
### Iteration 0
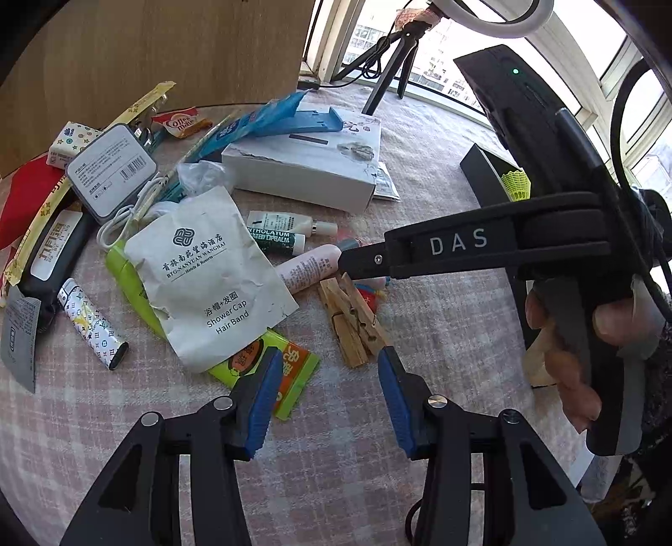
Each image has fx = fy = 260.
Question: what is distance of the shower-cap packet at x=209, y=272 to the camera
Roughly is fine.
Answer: Looking through the camera, the shower-cap packet at x=209, y=272 is about 5in away.

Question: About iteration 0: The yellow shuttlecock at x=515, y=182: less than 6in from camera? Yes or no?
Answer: no

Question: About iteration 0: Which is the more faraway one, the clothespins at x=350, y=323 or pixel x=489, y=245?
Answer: Between the clothespins at x=350, y=323 and pixel x=489, y=245, the object deeper in the scene is the clothespins at x=350, y=323.


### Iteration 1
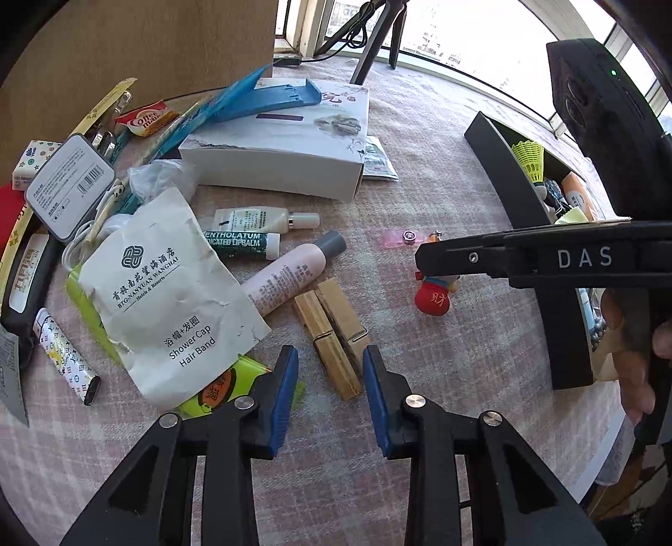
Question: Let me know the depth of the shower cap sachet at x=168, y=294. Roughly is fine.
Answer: Seen from the camera, the shower cap sachet at x=168, y=294 lies at a depth of 4in.

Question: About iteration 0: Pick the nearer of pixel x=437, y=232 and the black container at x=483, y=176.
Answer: Of pixel x=437, y=232 and the black container at x=483, y=176, the shallower in depth is pixel x=437, y=232.

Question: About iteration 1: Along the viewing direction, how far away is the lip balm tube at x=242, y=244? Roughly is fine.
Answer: Seen from the camera, the lip balm tube at x=242, y=244 lies at a depth of 5in.

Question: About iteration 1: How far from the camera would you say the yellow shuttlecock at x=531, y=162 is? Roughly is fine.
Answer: Seen from the camera, the yellow shuttlecock at x=531, y=162 lies at a depth of 9in.

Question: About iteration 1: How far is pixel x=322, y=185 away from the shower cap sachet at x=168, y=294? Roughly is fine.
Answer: Straight-line distance, pixel x=322, y=185 to the shower cap sachet at x=168, y=294: 4in.

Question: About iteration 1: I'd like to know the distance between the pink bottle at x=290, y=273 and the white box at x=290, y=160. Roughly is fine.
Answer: The real-world distance between the pink bottle at x=290, y=273 and the white box at x=290, y=160 is approximately 3in.

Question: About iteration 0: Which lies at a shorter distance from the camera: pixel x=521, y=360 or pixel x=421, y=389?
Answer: Of pixel x=521, y=360 and pixel x=421, y=389, the lower depth value goes to pixel x=421, y=389.

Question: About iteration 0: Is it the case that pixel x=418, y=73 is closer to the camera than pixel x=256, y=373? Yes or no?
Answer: no

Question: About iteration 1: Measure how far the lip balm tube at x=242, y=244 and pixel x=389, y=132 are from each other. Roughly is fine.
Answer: The Euclidean distance from the lip balm tube at x=242, y=244 to pixel x=389, y=132 measures 8in.

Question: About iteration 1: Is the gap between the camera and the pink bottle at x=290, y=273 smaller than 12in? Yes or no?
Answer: yes

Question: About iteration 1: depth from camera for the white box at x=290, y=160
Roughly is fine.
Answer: The white box at x=290, y=160 appears at a camera distance of 5in.

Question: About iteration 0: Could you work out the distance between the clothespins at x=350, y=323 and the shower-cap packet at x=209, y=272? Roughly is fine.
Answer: The shower-cap packet at x=209, y=272 lies at a distance from the clothespins at x=350, y=323 of about 4in.

